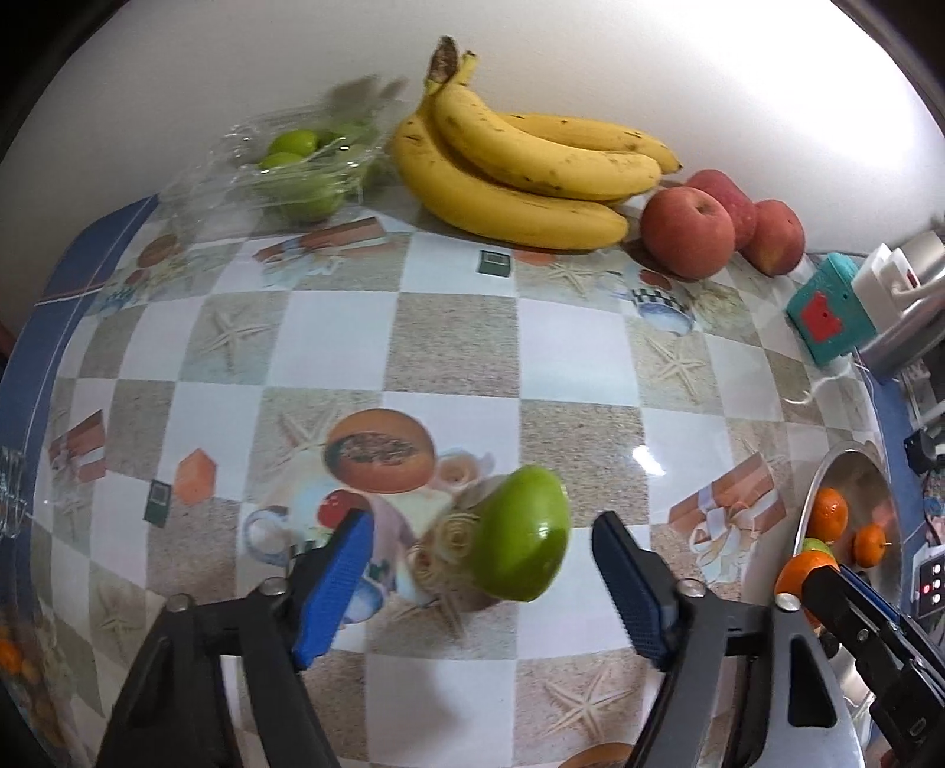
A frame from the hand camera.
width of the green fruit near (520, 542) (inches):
1.4
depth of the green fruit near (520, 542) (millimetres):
123
